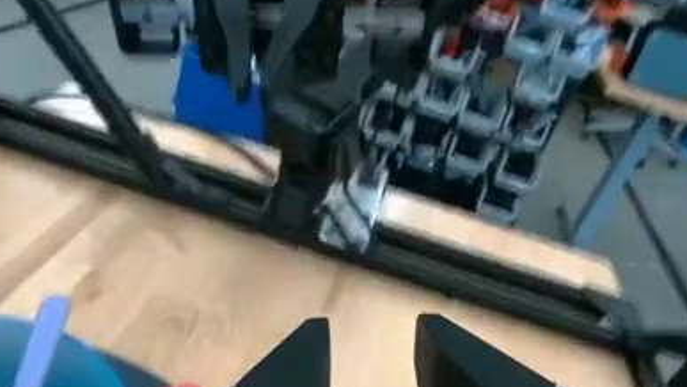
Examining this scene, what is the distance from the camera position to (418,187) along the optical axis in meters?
2.266

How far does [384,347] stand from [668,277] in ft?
8.024

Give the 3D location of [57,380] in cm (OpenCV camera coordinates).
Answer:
(-16.3, 10.7, 31.1)

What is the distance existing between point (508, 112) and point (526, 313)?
1617 millimetres

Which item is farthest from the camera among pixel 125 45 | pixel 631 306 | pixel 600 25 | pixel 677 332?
pixel 600 25

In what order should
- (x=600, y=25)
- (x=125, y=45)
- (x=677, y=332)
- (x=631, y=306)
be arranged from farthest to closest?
(x=600, y=25)
(x=631, y=306)
(x=677, y=332)
(x=125, y=45)

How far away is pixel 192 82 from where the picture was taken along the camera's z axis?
2.189 metres

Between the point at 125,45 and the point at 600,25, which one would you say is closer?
the point at 125,45

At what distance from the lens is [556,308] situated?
0.586m

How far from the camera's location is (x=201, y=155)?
2.225 feet

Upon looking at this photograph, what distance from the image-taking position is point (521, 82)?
2022 mm

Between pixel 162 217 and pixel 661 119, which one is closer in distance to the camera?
pixel 162 217

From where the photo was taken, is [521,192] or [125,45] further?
[521,192]

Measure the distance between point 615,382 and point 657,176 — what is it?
11.240 ft

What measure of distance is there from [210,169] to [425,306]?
10.71 inches

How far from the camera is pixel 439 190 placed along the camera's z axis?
2254mm

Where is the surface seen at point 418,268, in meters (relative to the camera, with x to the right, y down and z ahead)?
(0.074, 0.076, 0.578)

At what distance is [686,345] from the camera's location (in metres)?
0.550

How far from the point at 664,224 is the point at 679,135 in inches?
48.87

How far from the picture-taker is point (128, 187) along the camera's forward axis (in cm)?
58.5

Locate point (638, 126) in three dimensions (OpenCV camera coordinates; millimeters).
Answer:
(1126, -251, 2282)

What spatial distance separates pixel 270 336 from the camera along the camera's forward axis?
46.5 cm

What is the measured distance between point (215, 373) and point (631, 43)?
2.016m
